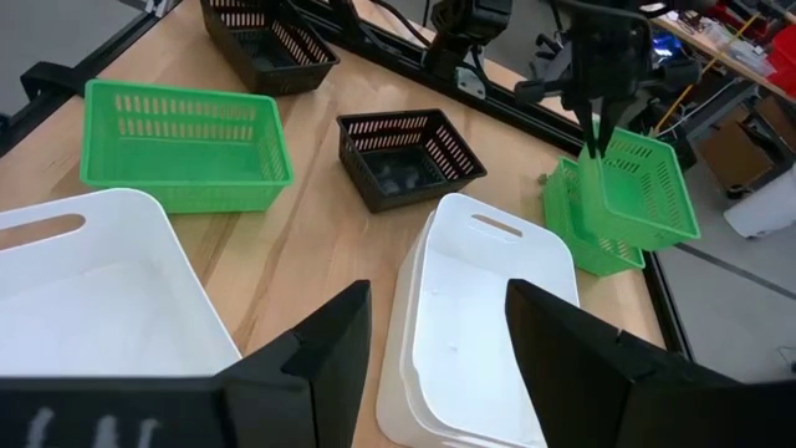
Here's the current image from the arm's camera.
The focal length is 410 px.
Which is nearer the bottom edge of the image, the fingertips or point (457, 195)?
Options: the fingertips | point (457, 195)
the fingertips
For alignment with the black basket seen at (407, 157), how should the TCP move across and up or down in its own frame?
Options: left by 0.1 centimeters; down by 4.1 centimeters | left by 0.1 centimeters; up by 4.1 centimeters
left by 0.1 centimeters; down by 4.1 centimeters
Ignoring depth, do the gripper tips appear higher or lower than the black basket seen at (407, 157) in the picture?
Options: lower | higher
lower
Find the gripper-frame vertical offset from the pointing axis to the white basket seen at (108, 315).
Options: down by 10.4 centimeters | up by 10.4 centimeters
down by 10.4 centimeters
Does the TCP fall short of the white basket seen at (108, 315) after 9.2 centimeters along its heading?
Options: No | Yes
Yes
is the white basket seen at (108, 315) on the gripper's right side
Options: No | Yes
No
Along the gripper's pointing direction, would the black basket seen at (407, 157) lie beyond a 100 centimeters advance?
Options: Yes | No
No
